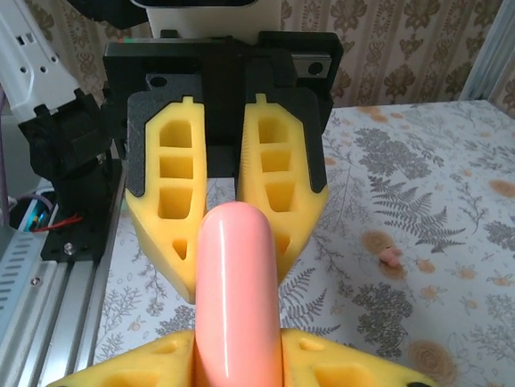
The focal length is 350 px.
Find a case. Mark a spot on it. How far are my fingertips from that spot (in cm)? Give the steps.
Where the fingertips would meet: at (236, 346), depth ≈ 9.3 cm
Case: at (239, 312), depth ≈ 8.2 cm
Forward = object depth − fingertip depth = 8.2 − 9.3 = -1.1 cm
Right of the fingertips ≈ 0.0 cm
Down from the fingertips ≈ -1.2 cm
Total distance = √(forward² + right² + down²) = √((-1.1)² + 0.0² + (-1.2)²) = 1.6 cm
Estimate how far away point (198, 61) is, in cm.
13.0
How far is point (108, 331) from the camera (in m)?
0.34
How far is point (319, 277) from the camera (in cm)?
38.6
